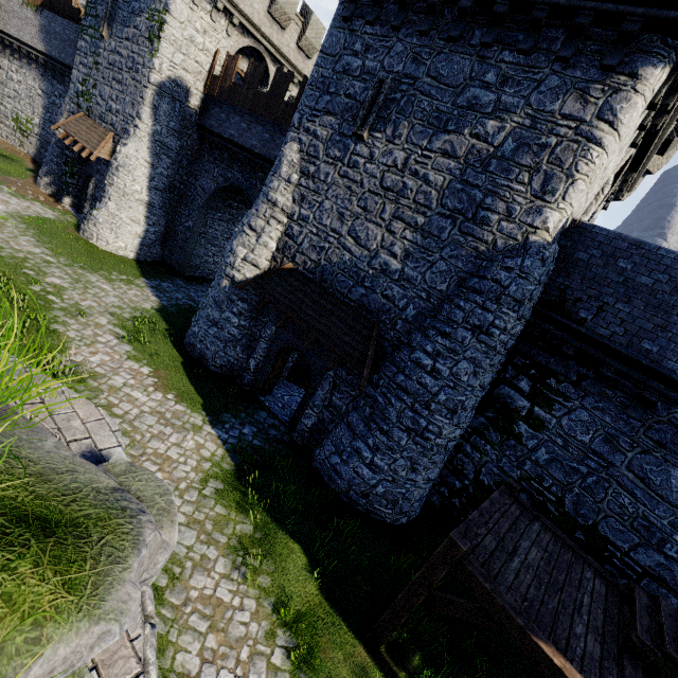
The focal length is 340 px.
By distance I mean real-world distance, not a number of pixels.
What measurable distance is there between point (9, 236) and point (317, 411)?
16479 mm

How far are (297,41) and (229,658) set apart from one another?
2789 centimetres

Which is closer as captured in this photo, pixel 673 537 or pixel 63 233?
pixel 673 537

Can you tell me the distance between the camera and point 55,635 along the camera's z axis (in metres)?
1.31

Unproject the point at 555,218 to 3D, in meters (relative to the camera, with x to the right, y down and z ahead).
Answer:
(5.34, -2.96, 8.36)

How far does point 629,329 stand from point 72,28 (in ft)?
119

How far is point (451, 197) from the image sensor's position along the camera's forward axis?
9547mm

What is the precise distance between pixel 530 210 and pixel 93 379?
13258 millimetres

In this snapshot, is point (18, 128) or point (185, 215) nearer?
point (185, 215)

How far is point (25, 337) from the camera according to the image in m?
10.6

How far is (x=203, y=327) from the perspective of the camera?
14.0m

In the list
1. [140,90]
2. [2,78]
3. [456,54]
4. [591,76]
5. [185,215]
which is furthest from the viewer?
[2,78]

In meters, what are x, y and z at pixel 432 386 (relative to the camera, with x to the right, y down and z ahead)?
(2.55, 1.28, 9.22)

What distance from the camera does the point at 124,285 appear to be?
16656 mm

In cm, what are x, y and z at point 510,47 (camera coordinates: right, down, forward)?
(439, -749, 870)

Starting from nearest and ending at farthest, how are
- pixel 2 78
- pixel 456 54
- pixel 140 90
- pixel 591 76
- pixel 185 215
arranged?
pixel 591 76 → pixel 456 54 → pixel 140 90 → pixel 185 215 → pixel 2 78

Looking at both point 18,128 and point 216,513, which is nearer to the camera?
point 216,513

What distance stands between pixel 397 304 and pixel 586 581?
779 centimetres

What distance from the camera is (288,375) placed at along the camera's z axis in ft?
53.8

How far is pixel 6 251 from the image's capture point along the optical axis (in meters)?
14.4

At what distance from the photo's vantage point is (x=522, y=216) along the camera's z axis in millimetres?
8641

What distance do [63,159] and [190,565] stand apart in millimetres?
27418

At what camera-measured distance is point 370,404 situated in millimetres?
10523
